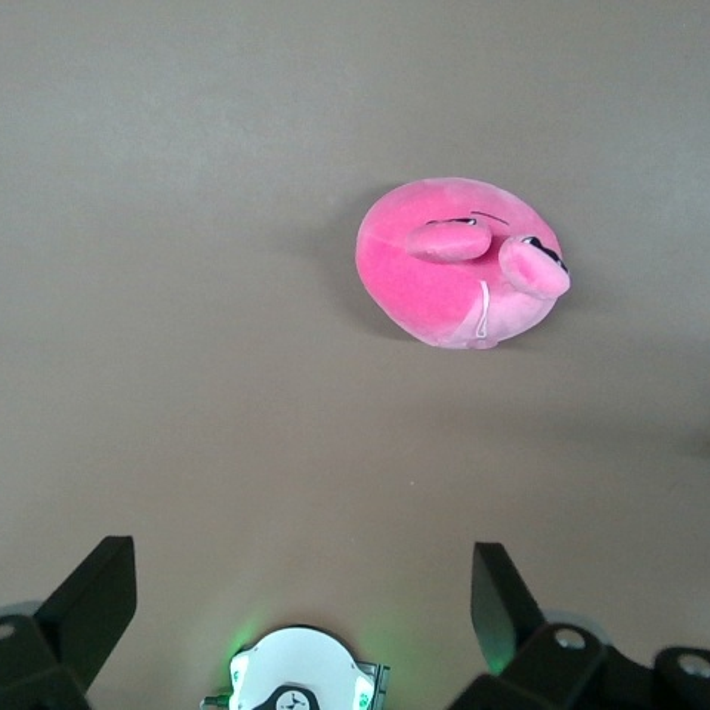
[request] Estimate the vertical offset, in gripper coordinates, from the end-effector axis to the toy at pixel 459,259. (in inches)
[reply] You'd move 4.5 inches up.
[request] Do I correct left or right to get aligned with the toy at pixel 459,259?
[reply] Right, that's it.
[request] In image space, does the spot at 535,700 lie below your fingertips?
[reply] Yes.
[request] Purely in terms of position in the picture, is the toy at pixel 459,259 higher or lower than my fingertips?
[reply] In the picture, the toy at pixel 459,259 appears higher than the fingertips.
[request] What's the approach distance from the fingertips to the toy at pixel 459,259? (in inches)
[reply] 10.4 inches forward.
